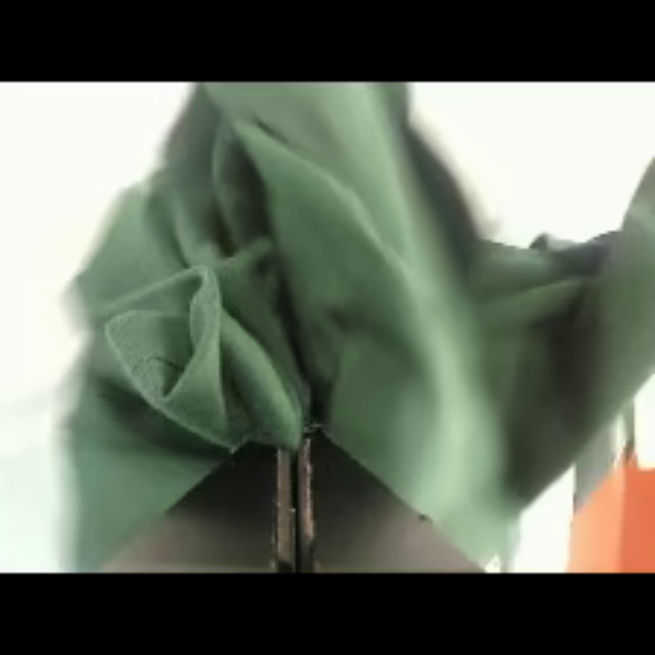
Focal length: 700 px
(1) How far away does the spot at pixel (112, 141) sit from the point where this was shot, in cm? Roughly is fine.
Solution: 28 cm or so.
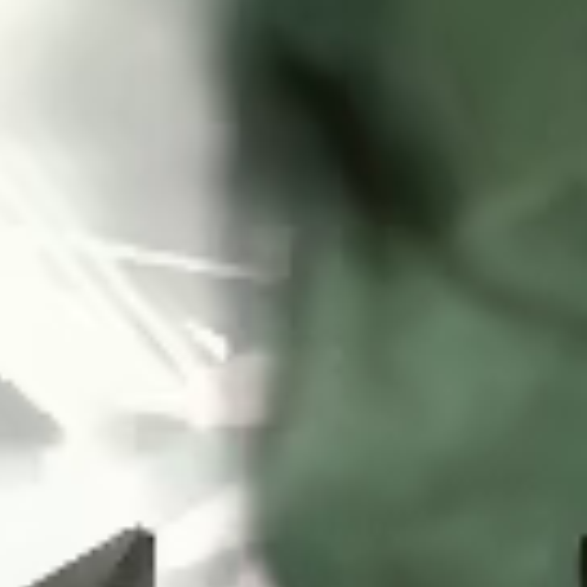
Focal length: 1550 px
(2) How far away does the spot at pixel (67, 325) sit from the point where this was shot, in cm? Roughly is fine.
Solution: 16 cm or so.
